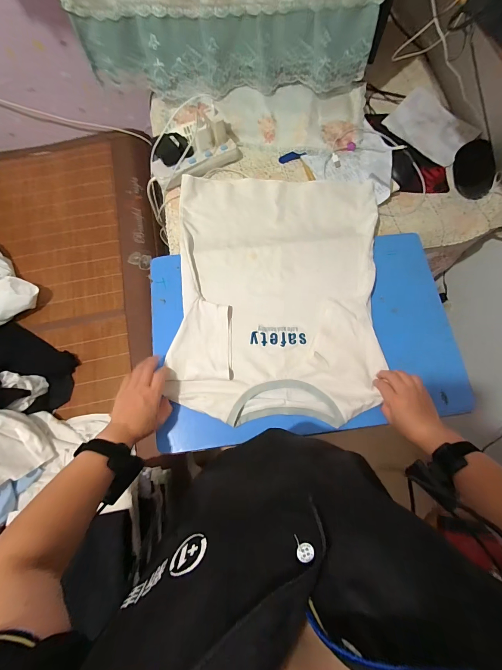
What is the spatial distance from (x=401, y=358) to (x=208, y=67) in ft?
2.614

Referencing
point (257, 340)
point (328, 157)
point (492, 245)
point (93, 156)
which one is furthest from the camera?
point (93, 156)

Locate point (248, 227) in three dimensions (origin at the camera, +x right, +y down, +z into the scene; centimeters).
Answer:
(-0.6, -24.4, 67.7)

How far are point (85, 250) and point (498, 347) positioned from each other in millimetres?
1330

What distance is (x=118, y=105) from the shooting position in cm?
108.9

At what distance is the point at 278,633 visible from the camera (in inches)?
5.38

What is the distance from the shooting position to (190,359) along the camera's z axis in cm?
56.0

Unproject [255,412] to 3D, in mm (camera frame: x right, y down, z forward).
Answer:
(8, 141, 543)

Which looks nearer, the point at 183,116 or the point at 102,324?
the point at 183,116

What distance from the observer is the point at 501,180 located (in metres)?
0.699

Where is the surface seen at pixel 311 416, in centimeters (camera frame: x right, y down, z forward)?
(11.1, 14.9, 54.4)

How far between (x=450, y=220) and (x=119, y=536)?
0.962 m

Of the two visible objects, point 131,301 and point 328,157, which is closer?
point 328,157

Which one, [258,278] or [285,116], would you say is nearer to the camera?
[258,278]

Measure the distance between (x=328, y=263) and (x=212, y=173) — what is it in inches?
14.47

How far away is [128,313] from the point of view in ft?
3.215

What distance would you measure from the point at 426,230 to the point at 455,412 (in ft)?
1.396

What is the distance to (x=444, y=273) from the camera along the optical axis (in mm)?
1000

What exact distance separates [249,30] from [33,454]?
114.1cm

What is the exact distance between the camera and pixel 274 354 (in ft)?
1.908

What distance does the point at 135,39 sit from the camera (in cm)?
65.9

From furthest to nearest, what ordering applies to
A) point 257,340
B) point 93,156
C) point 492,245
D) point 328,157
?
point 93,156
point 492,245
point 328,157
point 257,340

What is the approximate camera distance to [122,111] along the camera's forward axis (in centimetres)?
111.0
